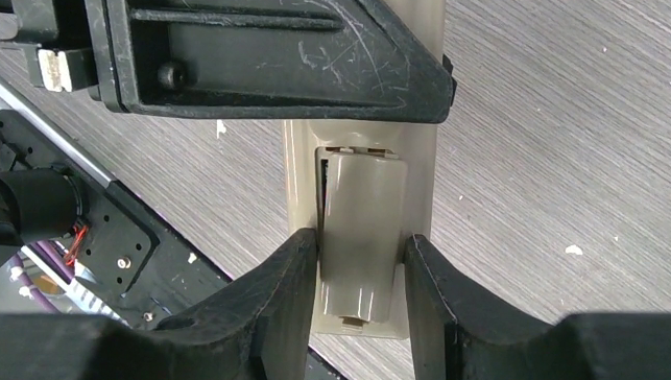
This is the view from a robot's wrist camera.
[INFO] point (188,101) range from camera: 0.12 m
[INFO] true distance point (232,238) to point (92,297): 0.17 m
[INFO] depth of point (666,176): 0.27 m
[INFO] point (245,229) distance from viewpoint: 0.38 m
